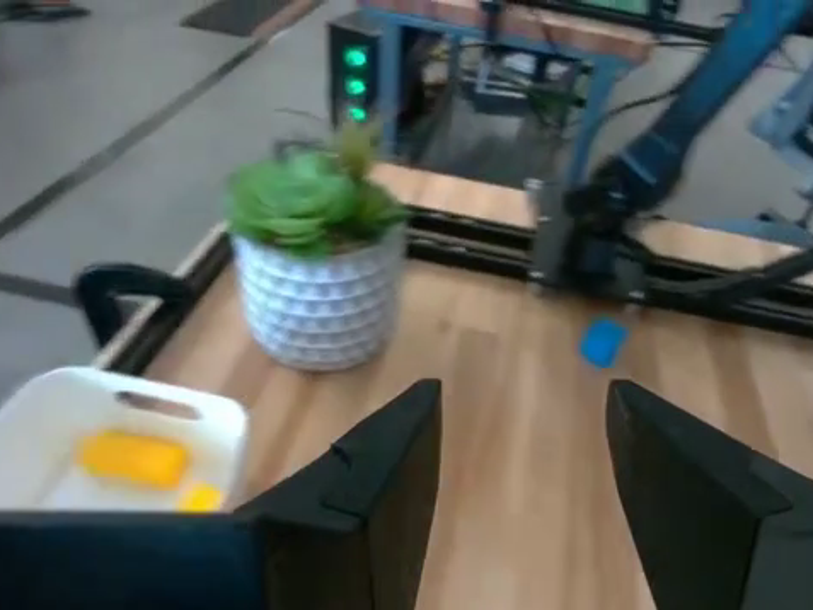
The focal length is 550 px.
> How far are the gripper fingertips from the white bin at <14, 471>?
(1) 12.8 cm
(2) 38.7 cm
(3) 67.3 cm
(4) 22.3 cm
2
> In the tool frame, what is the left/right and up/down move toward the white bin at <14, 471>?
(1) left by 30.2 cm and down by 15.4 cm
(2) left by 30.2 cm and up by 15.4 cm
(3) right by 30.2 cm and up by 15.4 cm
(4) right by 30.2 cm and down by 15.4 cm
1
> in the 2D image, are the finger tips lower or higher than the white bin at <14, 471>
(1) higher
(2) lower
1
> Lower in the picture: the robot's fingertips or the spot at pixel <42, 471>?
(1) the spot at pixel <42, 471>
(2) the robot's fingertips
1
